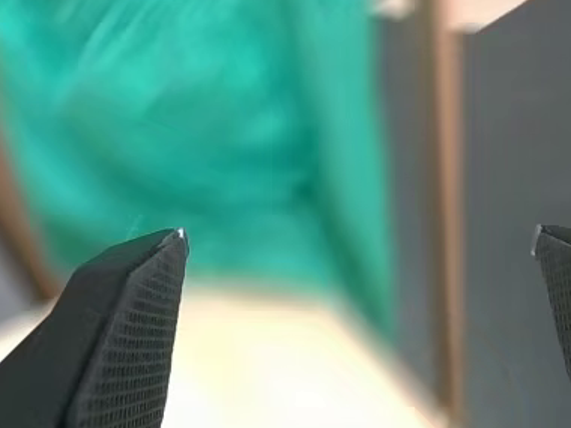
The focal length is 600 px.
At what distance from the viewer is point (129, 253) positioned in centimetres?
9.1

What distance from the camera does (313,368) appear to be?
291mm

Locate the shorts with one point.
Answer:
(182, 87)

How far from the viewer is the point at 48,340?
0.230ft

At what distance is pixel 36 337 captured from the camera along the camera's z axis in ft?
0.233

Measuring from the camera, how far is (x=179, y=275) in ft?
0.350

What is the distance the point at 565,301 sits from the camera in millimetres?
94
